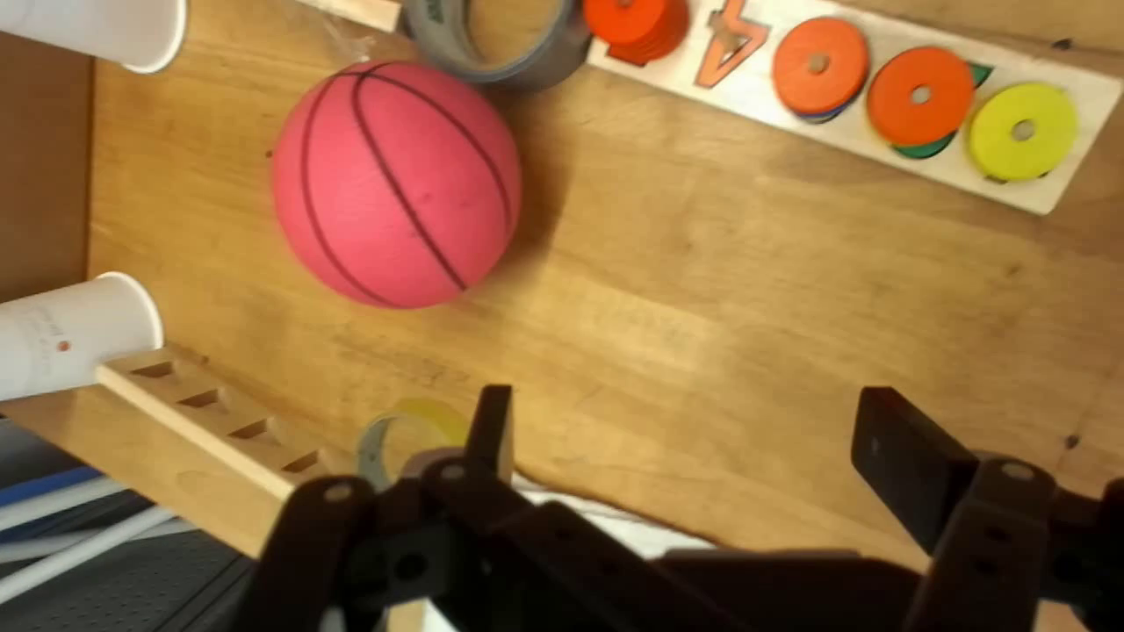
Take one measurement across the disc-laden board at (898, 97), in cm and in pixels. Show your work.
Actual size ~ 17.1 cm
Opposite edges: (682, 40), (1089, 149)
Size in pixels = sqrt((1089 - 682)**2 + (149 - 40)**2) = 421 px
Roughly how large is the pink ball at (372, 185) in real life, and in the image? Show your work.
Actual size ~ 11.1 cm
Opposite edges: (272, 185), (521, 185)
Size in pixels = 521 - 272 = 249 px
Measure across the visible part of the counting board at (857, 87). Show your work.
Actual size ~ 17.0 cm
Opposite edges: (682, 40), (1089, 149)
Size in pixels = sqrt((1089 - 682)**2 + (149 - 40)**2) = 421 px
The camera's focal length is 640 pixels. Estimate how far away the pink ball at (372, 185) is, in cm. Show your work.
Depth = focal length * actual size / size in pixels = 640 * 11.1 / 249 = 28.5 cm
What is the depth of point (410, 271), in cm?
28.9
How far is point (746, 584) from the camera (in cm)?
7.6
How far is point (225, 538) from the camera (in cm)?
52.9
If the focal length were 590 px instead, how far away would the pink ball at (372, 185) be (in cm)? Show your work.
Depth = focal length * actual size / size in pixels = 590 * 11.1 / 249 = 26.3 cm
